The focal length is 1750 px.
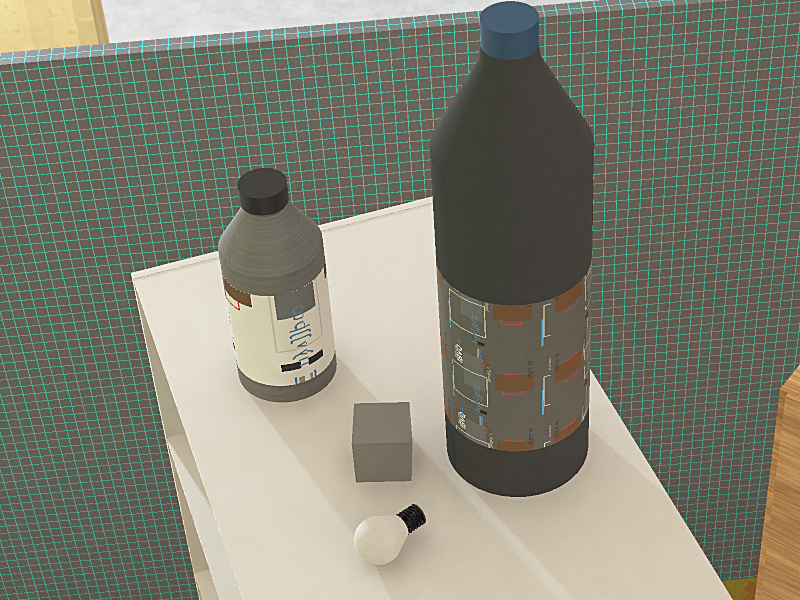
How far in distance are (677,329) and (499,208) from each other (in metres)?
0.994

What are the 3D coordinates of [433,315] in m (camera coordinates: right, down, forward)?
(0.023, 0.010, 1.185)

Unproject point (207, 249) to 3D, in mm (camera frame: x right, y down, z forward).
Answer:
(-193, -51, 1753)

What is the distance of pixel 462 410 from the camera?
3.376ft

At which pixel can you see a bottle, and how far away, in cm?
[514,265], 93.6 cm

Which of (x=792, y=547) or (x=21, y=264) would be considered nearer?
(x=792, y=547)

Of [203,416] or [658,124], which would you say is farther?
[658,124]

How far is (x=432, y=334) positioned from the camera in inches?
46.08

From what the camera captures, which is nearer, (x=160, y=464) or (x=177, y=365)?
(x=177, y=365)

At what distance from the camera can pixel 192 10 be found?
13.757 feet

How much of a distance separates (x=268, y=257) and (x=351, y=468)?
14.1 centimetres

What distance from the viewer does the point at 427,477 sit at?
3.522 feet

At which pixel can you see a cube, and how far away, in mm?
(382, 442), 1051 mm

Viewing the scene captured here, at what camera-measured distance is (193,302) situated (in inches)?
47.60

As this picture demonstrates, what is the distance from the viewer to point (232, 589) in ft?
4.009

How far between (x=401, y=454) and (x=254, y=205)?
17.4 centimetres

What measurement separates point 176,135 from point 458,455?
694 mm

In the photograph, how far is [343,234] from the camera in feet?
4.119

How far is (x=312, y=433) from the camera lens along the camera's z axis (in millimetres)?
1108
